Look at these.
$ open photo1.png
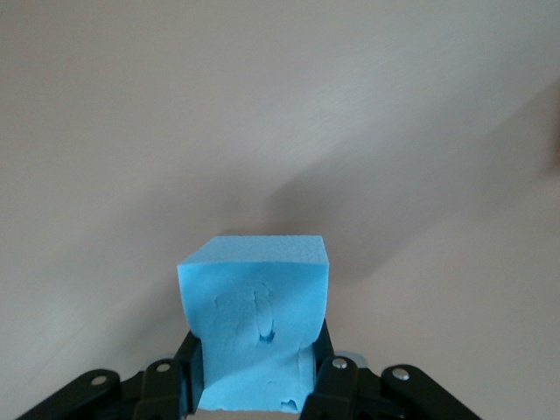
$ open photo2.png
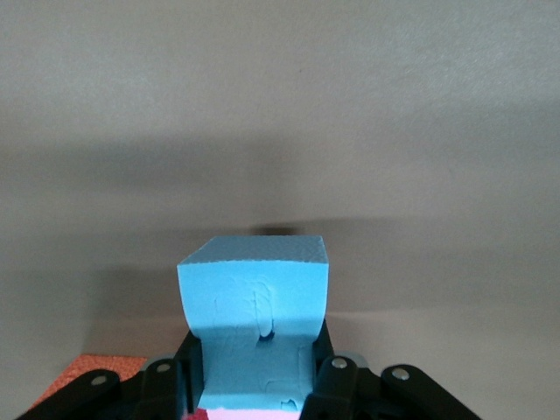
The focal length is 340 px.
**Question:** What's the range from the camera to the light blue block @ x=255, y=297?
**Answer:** Approximately 129 mm

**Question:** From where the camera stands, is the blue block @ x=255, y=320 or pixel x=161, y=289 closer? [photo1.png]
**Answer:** The blue block @ x=255, y=320

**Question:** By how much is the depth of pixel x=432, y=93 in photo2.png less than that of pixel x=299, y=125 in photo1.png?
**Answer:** 37 mm

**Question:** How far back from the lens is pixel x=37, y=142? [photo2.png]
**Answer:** Approximately 211 mm

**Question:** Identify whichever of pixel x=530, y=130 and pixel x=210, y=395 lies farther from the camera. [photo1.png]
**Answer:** Pixel x=530, y=130

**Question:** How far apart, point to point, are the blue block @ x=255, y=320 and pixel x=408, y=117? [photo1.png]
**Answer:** Approximately 167 mm

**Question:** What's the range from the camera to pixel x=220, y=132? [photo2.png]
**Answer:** Approximately 200 mm

